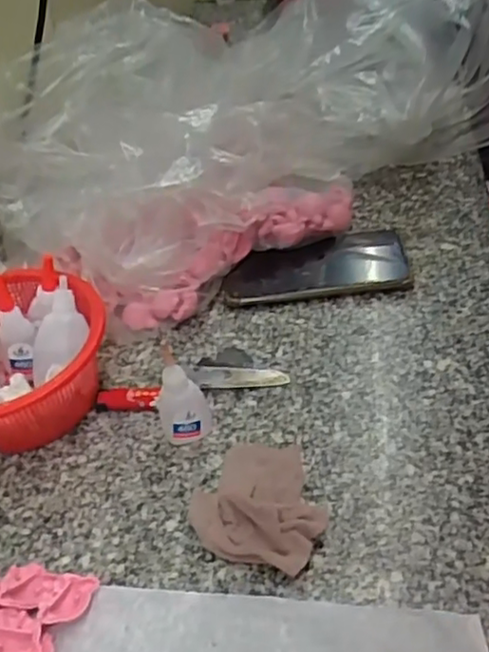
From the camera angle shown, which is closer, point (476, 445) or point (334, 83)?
point (476, 445)

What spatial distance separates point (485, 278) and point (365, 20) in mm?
263

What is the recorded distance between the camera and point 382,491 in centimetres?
42.6

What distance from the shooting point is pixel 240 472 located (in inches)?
16.76

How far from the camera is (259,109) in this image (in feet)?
2.07

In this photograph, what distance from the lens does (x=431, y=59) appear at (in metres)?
0.65

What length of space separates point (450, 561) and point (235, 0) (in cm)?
103.1

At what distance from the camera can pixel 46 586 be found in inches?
15.38

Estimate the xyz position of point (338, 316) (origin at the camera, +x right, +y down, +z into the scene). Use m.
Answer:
(0.080, -0.007, 0.556)

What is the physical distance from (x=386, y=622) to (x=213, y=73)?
1.722ft

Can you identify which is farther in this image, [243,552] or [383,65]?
[383,65]

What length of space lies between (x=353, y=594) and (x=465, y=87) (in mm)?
611

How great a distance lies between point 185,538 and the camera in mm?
418

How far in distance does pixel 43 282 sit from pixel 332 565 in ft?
1.02

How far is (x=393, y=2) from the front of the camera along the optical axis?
0.62 m

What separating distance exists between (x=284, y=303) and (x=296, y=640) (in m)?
0.29

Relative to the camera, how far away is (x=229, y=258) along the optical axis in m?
0.60

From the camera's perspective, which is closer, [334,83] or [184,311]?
[184,311]

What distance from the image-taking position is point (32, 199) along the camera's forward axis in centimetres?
55.7

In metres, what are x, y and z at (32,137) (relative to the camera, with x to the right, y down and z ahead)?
(-0.171, -0.152, 0.547)

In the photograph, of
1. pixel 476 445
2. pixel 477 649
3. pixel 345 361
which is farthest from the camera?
pixel 345 361

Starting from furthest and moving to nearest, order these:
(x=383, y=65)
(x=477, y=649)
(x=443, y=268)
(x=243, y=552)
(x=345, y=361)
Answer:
(x=383, y=65)
(x=443, y=268)
(x=345, y=361)
(x=243, y=552)
(x=477, y=649)

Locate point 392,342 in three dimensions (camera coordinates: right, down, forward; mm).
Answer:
(120, 14, 527)
